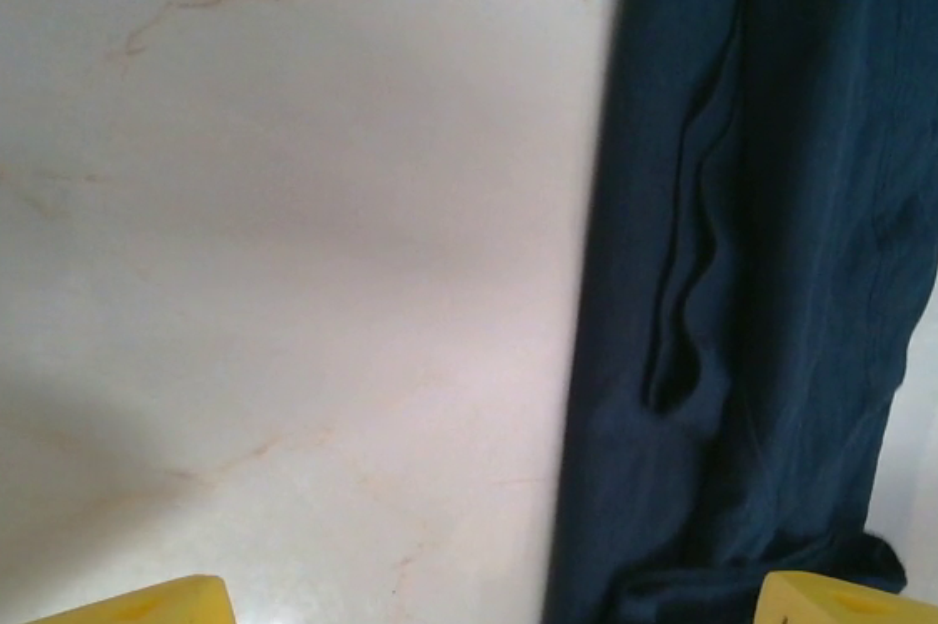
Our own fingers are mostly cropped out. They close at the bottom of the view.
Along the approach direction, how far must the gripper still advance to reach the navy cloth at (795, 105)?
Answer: 12 centimeters
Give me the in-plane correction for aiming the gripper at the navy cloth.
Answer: right by 8 centimeters / up by 6 centimeters
